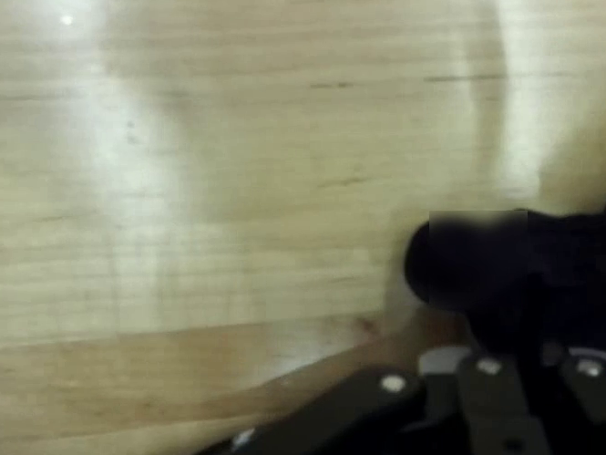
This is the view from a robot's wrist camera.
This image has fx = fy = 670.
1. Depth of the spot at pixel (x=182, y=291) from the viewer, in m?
0.168
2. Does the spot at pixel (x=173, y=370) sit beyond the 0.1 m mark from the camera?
yes
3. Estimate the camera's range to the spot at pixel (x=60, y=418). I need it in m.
0.174
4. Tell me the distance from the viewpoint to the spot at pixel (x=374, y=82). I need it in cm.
15.9
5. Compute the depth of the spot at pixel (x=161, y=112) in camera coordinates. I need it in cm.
15.8
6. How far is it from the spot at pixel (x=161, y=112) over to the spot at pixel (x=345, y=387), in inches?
3.1
